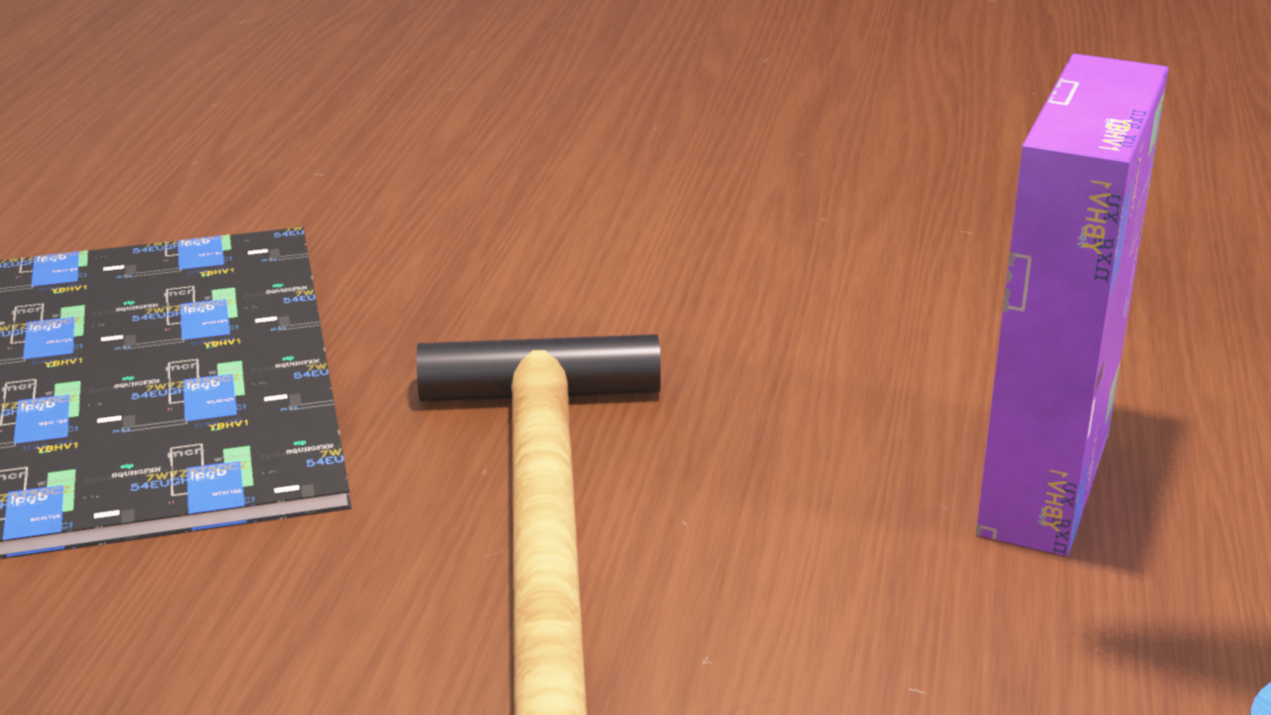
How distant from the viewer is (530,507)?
0.688 metres

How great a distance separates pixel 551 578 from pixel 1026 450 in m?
0.193

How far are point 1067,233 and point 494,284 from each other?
35.0 cm

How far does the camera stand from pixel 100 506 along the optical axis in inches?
28.15

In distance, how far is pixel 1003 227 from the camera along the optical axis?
0.946m

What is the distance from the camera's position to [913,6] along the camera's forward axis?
4.075ft

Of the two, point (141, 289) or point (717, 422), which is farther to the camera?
point (141, 289)

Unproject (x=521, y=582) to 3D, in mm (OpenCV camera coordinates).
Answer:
(-43, 84, 653)

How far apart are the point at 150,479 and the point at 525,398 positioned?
0.162 meters

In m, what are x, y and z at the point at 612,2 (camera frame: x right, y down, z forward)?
(-0.017, -0.255, 1.252)

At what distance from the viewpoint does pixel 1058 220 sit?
62.9cm

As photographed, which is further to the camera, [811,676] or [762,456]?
[762,456]

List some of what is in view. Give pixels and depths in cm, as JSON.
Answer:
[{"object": "box", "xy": [1067, 298], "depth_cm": 64.3}]

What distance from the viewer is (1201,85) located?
3.657ft

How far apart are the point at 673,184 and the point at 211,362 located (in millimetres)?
303

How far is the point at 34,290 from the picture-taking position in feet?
2.861

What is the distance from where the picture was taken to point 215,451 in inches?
29.50

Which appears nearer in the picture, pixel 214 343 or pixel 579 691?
pixel 579 691
